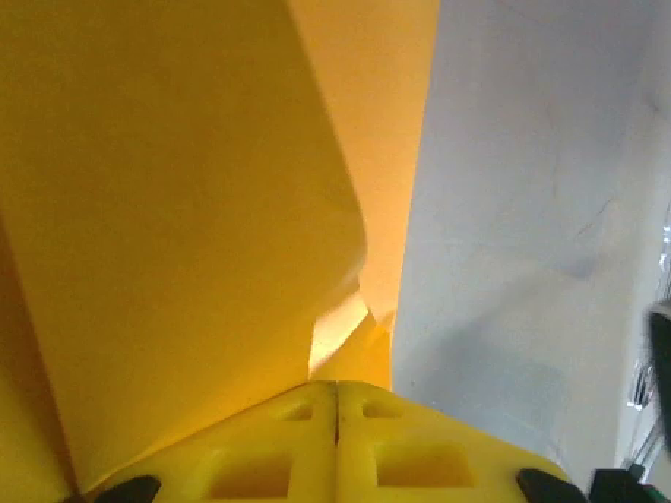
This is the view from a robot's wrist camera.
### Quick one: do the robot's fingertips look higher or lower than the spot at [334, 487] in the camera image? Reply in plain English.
The robot's fingertips are higher in the camera image.

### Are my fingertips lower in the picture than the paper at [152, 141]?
Yes.

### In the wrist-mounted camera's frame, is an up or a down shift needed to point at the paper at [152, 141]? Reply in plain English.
Seen from the hand camera, aiming at the paper at [152, 141] calls for a shift up.

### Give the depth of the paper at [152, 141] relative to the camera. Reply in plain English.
The paper at [152, 141] is at a depth of 5.9 cm.

